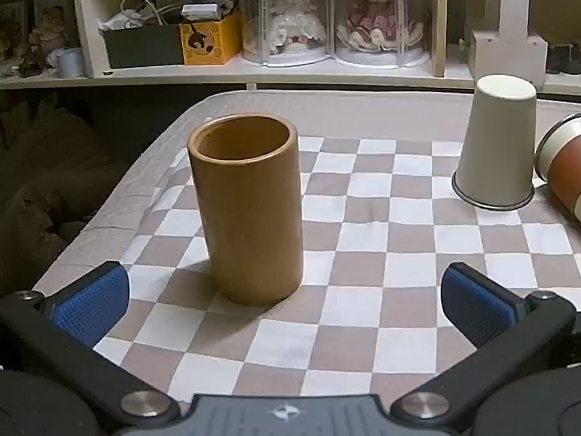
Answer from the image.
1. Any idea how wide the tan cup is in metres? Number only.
0.067
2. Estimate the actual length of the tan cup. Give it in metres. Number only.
0.138
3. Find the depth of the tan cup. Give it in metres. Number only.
0.294
